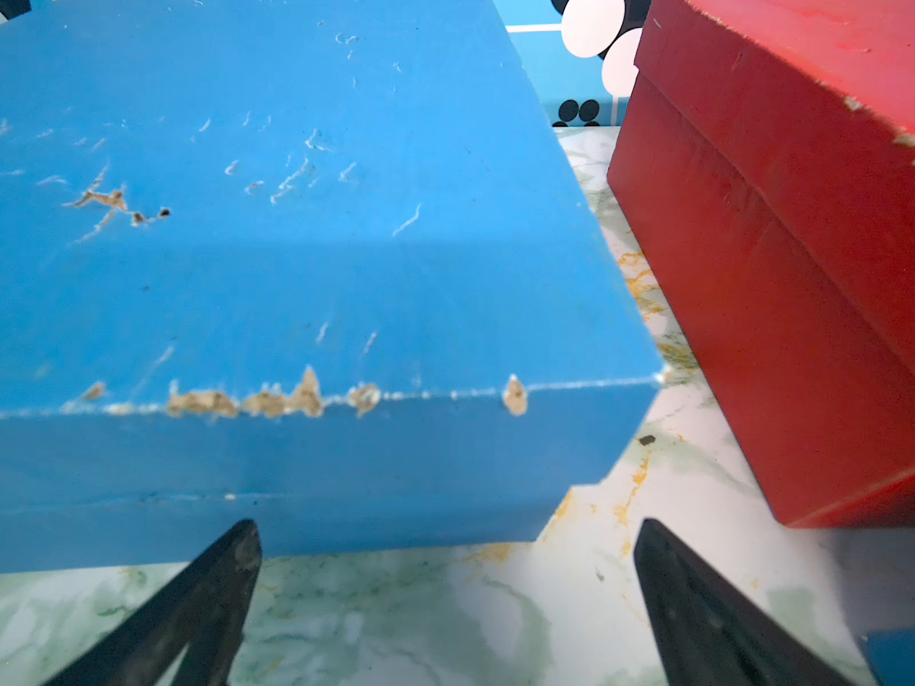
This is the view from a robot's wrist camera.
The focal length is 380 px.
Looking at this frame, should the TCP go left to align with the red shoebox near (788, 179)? No.
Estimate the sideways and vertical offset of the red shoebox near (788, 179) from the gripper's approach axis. 13.5 cm right, then 6.7 cm up.
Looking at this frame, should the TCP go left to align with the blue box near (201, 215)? Yes.
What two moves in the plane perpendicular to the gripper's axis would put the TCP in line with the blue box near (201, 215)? 5.7 cm left, then 6.8 cm up.
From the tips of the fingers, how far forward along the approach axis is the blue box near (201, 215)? About 3.1 cm.
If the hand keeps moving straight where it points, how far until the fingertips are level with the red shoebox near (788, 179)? About 9.3 cm.
